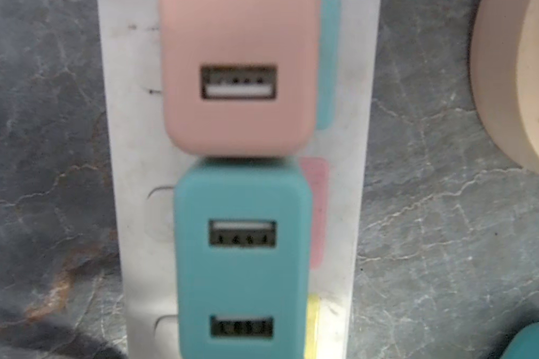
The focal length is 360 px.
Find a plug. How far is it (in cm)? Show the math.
Position in the image: (243, 204)
Edges: (176, 268), (308, 268)
Apparent size = 308 - 176 = 132 px
True size ≈ 2.5 cm
Distance from the camera = focal length * true size / apparent size = 360 * 2.5 / 132 = 6.8 cm
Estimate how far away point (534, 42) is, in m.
0.101
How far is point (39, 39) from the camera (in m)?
0.127
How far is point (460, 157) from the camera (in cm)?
14.0
